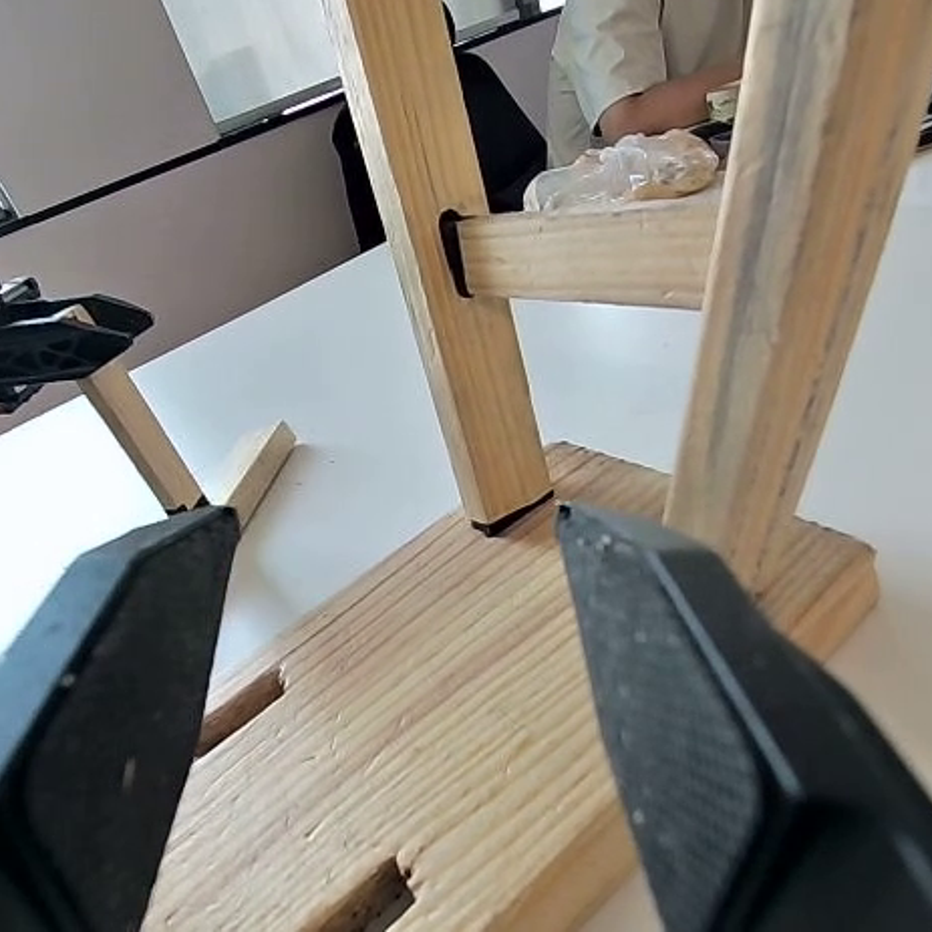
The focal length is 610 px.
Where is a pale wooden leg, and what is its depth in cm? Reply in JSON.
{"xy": [848, 37], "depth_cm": 9.2}
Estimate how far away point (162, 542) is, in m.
0.081
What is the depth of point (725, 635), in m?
0.063
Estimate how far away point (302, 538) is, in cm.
32.8
